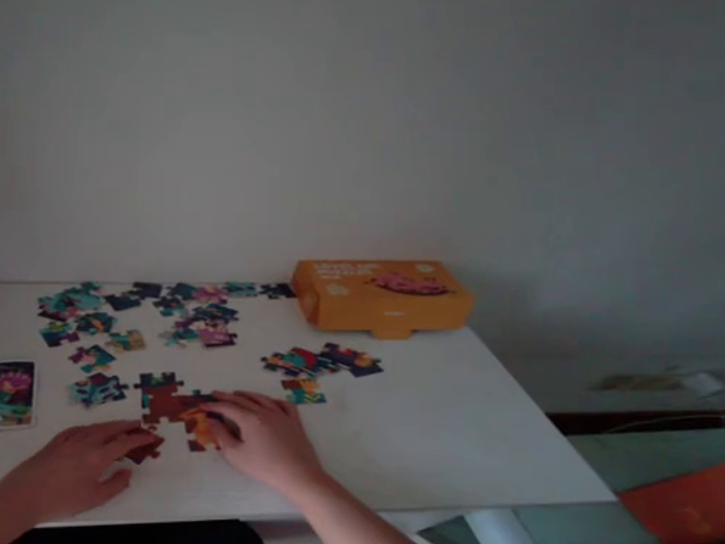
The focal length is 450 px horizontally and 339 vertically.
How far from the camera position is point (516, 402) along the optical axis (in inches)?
25.44

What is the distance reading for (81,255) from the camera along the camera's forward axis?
2.018 feet

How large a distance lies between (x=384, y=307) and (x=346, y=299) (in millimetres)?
59

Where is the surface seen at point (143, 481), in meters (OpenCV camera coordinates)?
(-0.189, 0.258, 0.348)

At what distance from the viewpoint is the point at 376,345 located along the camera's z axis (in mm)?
668

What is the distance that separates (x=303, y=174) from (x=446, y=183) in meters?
0.32

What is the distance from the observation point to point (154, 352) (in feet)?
1.72

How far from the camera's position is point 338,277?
0.71 m

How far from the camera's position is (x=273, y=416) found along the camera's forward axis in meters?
0.44

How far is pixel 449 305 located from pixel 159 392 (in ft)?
1.50

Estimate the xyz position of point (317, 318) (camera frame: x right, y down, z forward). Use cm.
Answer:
(-5.8, 8.3, 65.2)

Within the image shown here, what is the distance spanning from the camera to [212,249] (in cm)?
74.1

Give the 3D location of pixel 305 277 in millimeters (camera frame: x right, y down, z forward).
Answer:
(-82, 10, 709)

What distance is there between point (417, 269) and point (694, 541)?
658 millimetres

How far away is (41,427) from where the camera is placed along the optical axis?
0.36 m

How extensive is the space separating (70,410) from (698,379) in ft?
5.25

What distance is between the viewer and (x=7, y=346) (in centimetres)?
45.0
